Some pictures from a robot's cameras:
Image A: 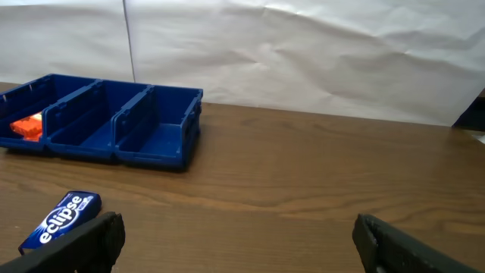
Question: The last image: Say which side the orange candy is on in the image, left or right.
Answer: Left

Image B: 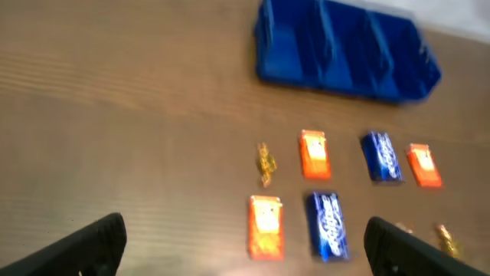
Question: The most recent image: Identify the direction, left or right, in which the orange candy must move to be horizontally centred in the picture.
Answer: Left

